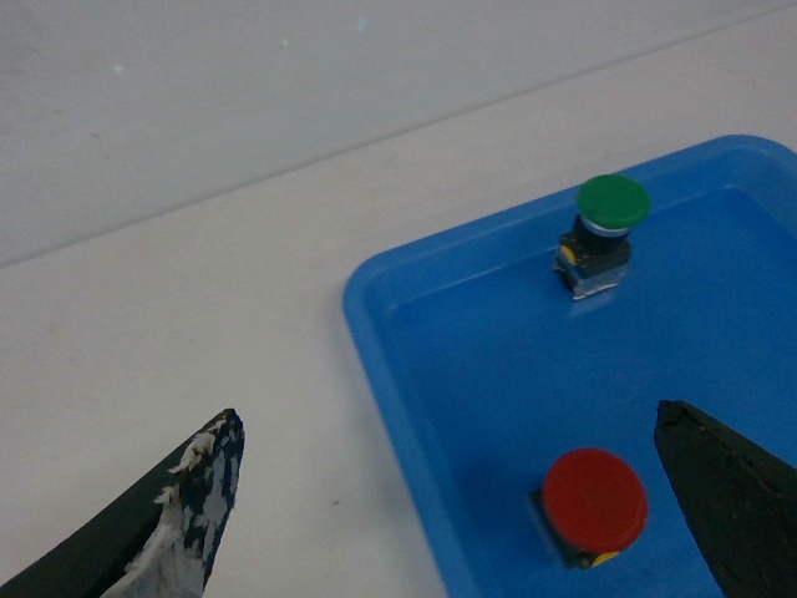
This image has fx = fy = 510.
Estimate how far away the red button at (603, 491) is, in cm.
20.5
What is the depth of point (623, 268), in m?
0.308
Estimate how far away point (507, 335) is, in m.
0.315
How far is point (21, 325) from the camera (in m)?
0.354
